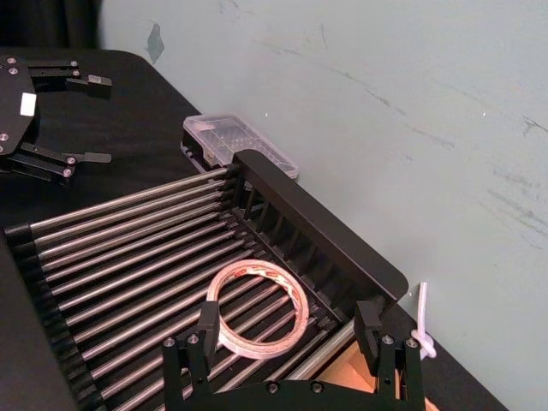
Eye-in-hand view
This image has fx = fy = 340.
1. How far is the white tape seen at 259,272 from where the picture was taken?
About 13.0 inches.
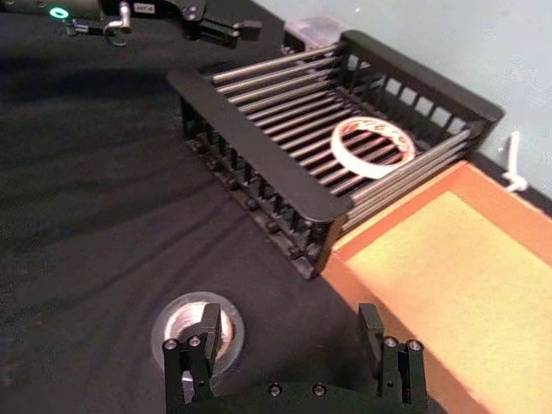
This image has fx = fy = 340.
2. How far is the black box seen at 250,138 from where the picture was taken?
About 10.3 inches.
